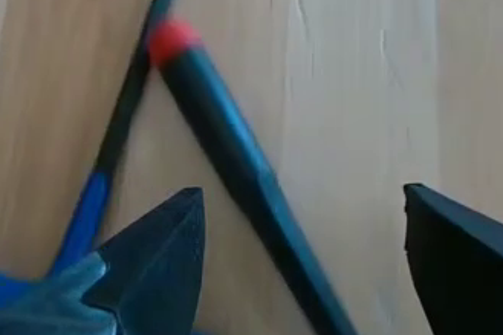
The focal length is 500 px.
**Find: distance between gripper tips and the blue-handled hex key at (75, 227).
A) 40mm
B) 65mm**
B

